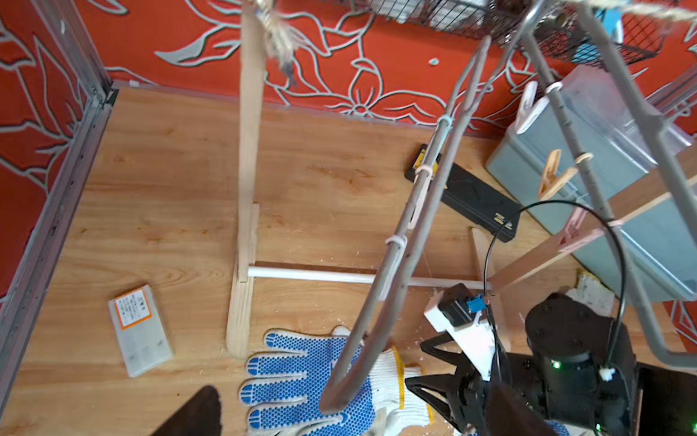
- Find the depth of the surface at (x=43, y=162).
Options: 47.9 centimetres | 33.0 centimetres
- 47.9 centimetres
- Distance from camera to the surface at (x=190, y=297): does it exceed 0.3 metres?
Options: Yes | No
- Yes
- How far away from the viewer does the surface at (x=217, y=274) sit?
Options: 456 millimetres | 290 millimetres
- 456 millimetres
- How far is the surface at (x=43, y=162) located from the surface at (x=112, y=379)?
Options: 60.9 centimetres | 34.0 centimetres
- 34.0 centimetres
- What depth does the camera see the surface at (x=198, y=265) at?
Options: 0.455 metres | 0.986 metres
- 0.455 metres
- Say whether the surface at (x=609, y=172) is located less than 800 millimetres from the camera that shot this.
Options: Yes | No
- Yes
